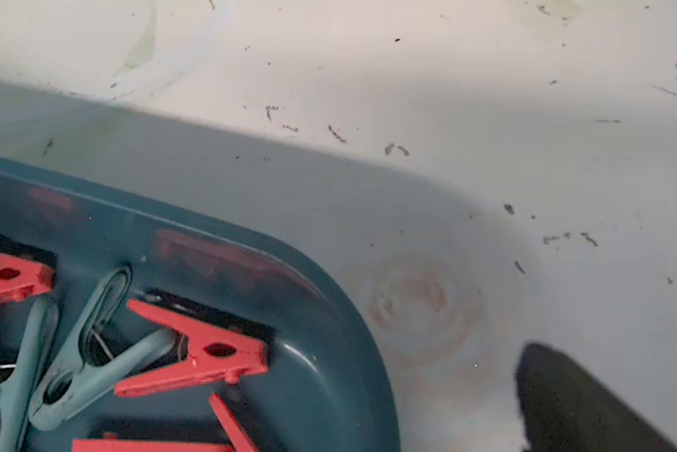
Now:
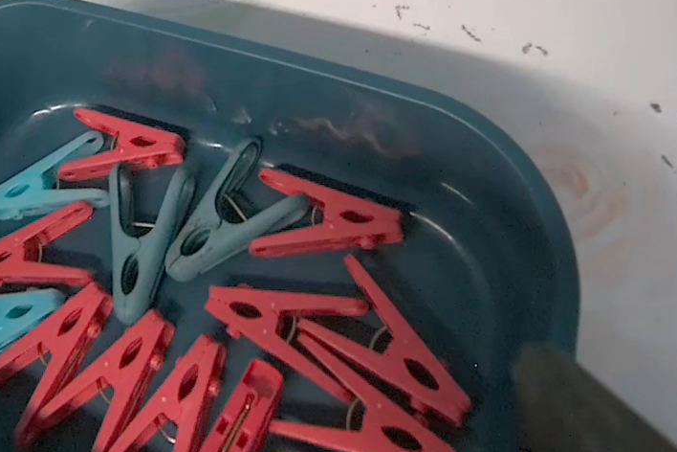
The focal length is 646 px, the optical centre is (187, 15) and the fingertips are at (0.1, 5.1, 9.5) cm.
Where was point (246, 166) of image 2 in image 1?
[114, 295]
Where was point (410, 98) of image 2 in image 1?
[254, 247]
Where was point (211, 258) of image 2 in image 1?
[74, 404]
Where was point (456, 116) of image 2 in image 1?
[294, 267]
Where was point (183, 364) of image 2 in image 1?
out of view
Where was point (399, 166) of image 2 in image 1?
[259, 292]
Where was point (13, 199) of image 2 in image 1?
out of view
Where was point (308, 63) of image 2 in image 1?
[159, 210]
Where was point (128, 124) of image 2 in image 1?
out of view
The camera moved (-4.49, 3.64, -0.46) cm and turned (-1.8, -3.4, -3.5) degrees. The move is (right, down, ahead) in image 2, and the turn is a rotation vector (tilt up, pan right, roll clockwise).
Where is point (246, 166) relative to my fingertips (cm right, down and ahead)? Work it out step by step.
Match in image 1: (114, 295)
Lens distortion: small
Corrected for the turn = (114, 295) rotated by (1.8, 3.4, 3.5) degrees = (137, 266)
Parallax in x = 137 − 246 = -109 px
Pixels from centre = 137 − 187 = -50 px
Depth = (focal length × move right − pixels from centre × move ahead) ÷ parallax = (646 × (-4.49) − (-50) × (-0.46)) ÷ (-109) = (-2900.54 − 23) ÷ (-109) = -2923.54 ÷ (-109) = 26.8 cm
Right of the camera ≈ 2.5 cm
Down from the camera ≈ 5.8 cm
Offset = (right, down, depth) − fingertips = (2.5, 5.8, 26.8) − (0.1, 5.1, 9.5) = (2.4, 0.7, 17.3) cm
Between the fingers? no
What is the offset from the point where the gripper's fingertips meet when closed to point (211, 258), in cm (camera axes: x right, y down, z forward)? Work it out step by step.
Match in image 1: (74, 404)
Lens distortion: small
Corrected for the turn = (74, 404) rotated by (1.8, 3.4, 3.5) degrees = (93, 367)
Parallax in x = 93 − 211 = -118 px
Pixels from centre = 93 − 187 = -94 px
Depth = (focal length × move right − pixels from centre × move ahead) ÷ parallax = (646 × (-4.49) − (-94) × (-0.46)) ÷ (-118) = (-2900.54 − 43.24) ÷ (-118) = -2943.78 ÷ (-118) = 24.9 cm
Right of the camera ≈ 0.9 cm
Down from the camera ≈ 8.7 cm
Offset = (right, down, depth) − fingertips = (0.9, 8.7, 24.9) − (0.1, 5.1, 9.5) = (0.8, 3.6, 15.4) cm
Between the fingers? no
